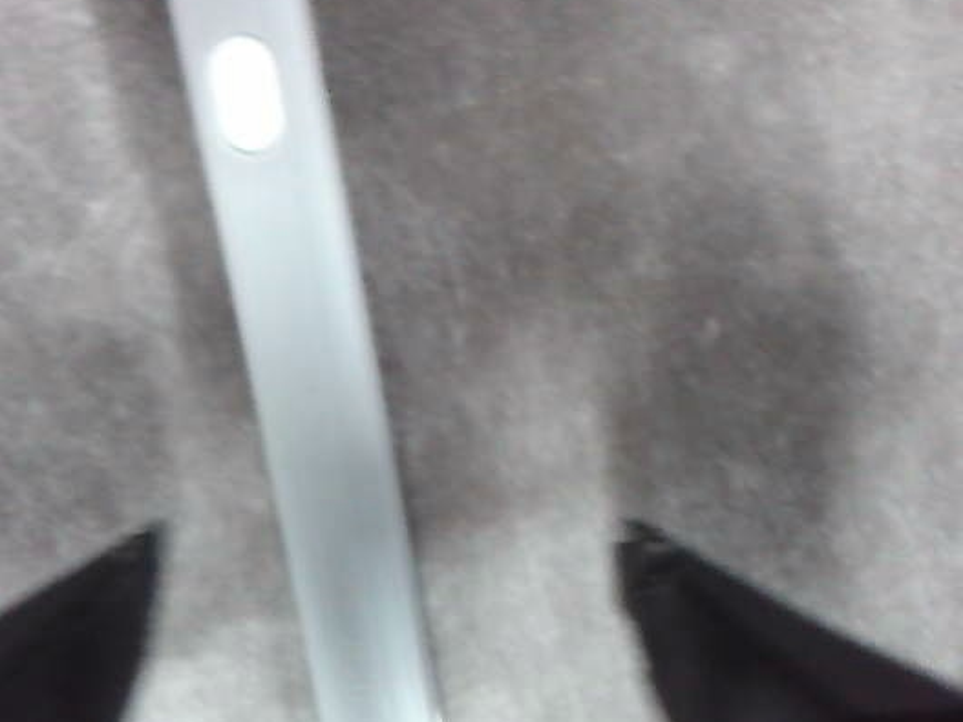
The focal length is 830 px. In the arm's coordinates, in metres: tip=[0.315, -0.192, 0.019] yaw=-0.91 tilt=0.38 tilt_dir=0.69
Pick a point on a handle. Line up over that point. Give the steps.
Handle: pixel (315, 421)
Spot straight below the gripper: (391, 551)
Error right in the picture ~ -0.012 m
Error up in the picture ~ 0.021 m
Picture right, in the arm's axes = (cos(yaw), sin(yaw)) = (cos(-0.91), sin(-0.91)) = (0.614, -0.790)
Picture up, in the arm's axes = (-sin(yaw), cos(yaw)) = (0.790, 0.614)
Move = error right * picture right + error up * picture up = -0.012 * (0.614, -0.790) + 0.021 * (0.790, 0.614) = (0.009, 0.022) m
Target = tip + move = (0.315, -0.192) + (0.009, 0.022) = (0.324, -0.170) m
Length of the move = sqrt(0.009**2 + 0.022**2) = 0.024 m
Lined up before moving (within 0.02 m)? 0.024 >= 0.02, so no
